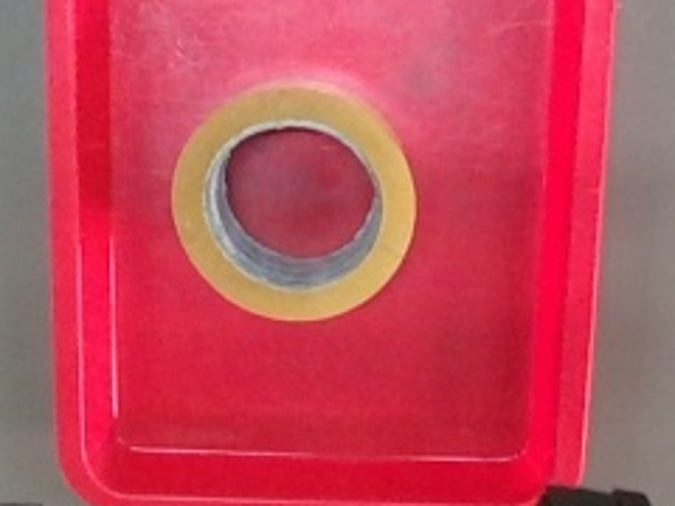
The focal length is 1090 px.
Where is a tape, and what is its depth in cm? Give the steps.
Pixel: (274, 282)
Opposite edges: (172, 202), (414, 202)
Apparent span = 414 - 172 = 242 px
Real span ~ 11.3 cm
Distance = focal length * real span / apparent span = 1090 * 11.3 / 242 = 50.9 cm
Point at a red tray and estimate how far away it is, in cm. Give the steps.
Pixel: (336, 54)
Opposite edges: (51, 176), (599, 190)
Apparent span = sqrt((599 - 51)**2 + (190 - 176)**2) = 548 px
Real span ~ 26.6 cm
Distance = focal length * real span / apparent span = 1090 * 26.6 / 548 = 52.9 cm
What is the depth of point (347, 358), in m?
0.57
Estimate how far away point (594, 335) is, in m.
0.57
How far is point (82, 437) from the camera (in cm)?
55.3
